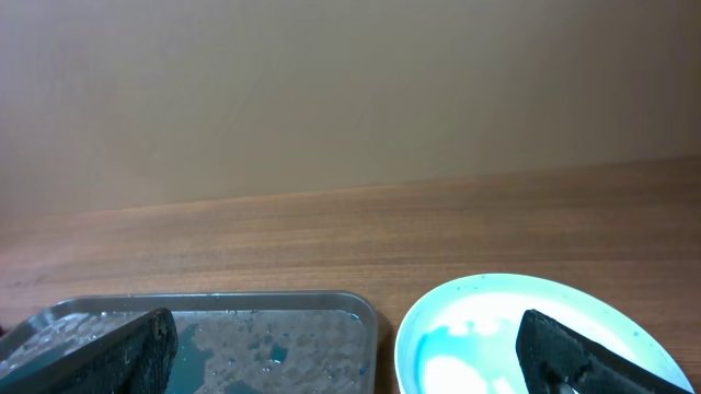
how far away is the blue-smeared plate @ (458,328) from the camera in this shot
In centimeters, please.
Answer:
30.4 centimetres
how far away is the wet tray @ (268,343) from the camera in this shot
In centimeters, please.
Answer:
33.5 centimetres
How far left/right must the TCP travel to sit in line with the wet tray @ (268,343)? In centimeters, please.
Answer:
7.5 centimetres left
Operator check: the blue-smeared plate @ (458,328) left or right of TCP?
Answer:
Right
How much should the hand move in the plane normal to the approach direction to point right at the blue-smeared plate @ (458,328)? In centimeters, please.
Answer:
9.4 centimetres right; 15.9 centimetres down
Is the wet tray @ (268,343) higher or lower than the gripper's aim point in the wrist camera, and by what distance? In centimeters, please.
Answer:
19.5 centimetres down
